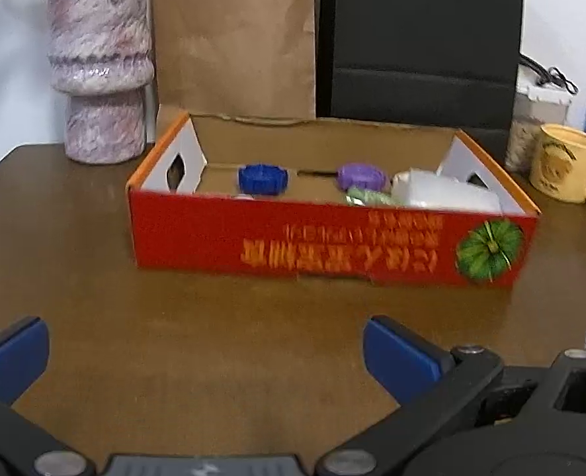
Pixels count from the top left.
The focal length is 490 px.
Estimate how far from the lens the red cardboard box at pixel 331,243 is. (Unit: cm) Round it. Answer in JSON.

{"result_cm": 38}

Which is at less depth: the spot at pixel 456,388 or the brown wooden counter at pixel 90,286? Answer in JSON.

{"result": "spot at pixel 456,388"}

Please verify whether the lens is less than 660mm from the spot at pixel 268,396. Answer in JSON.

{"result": true}

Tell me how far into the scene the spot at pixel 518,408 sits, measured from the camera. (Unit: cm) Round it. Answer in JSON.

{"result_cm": 9}

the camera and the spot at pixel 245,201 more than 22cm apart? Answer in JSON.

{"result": true}

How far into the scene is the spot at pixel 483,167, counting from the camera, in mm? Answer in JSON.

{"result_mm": 483}

